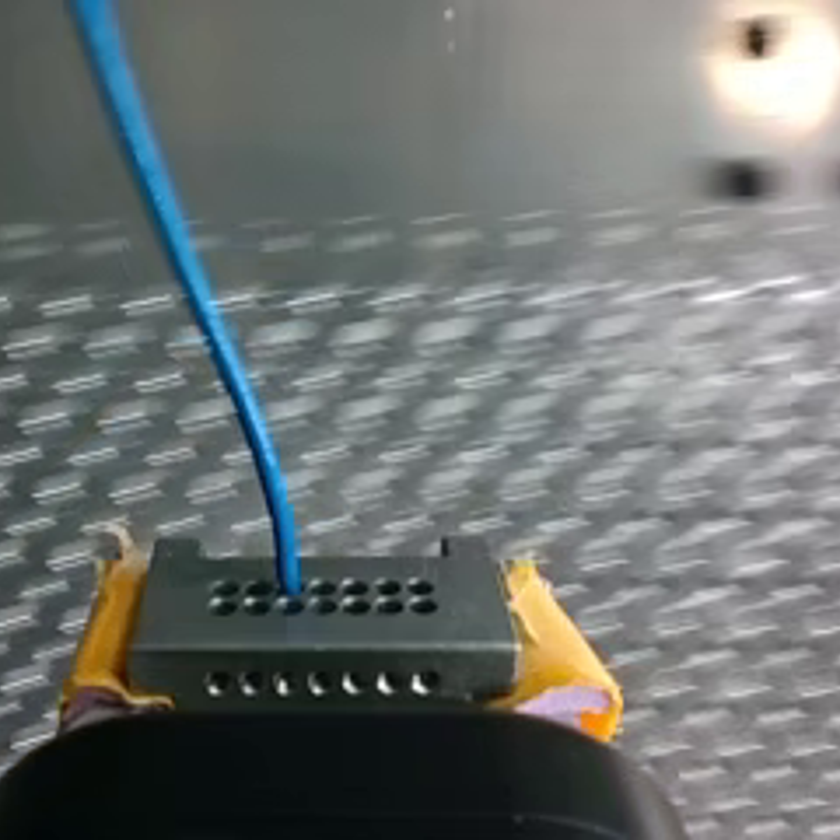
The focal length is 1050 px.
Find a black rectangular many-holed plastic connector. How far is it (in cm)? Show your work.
Pixel: (390, 638)
Edges: (138, 622), (509, 622)
Apparent size = 509 - 138 = 371 px
Actual size ≈ 4.0 cm
Depth = focal length × actual size / apparent size = 1050 × 4.0 / 371 = 11.3 cm
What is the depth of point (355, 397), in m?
0.260
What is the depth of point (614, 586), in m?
0.279
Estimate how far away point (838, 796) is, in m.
0.303
